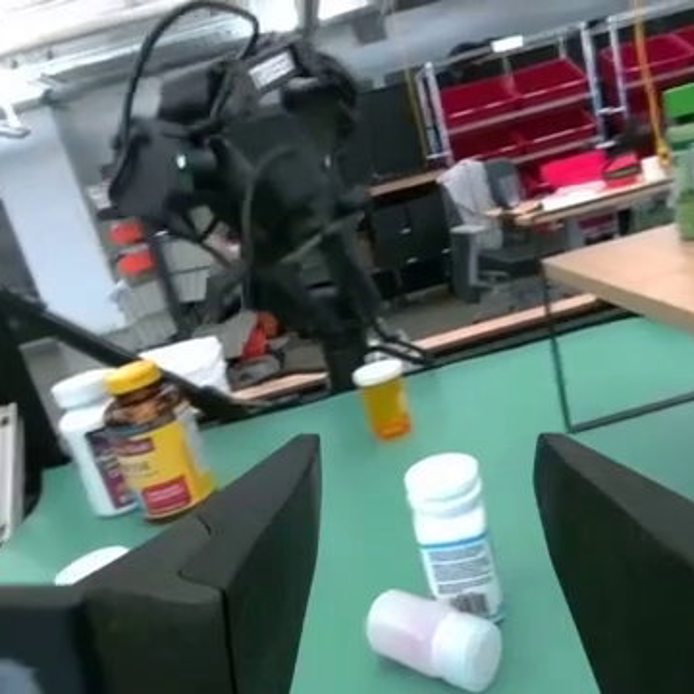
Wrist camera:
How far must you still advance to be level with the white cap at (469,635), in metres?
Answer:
Around 0.129 m to go.
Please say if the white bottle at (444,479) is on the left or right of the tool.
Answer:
Right for the white bottle at (444,479).
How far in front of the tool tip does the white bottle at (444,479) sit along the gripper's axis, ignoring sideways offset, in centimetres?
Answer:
Roughly 18.2 cm.
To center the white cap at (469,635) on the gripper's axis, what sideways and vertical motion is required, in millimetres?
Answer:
The alignment correction needed for the white cap at (469,635) in gripper coordinates is 37 mm to the right and 171 mm down.
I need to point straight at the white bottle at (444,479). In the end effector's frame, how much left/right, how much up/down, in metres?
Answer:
To line the gripper up with the white bottle at (444,479) in its own frame, it should move 0.029 m to the right and 0.120 m down.
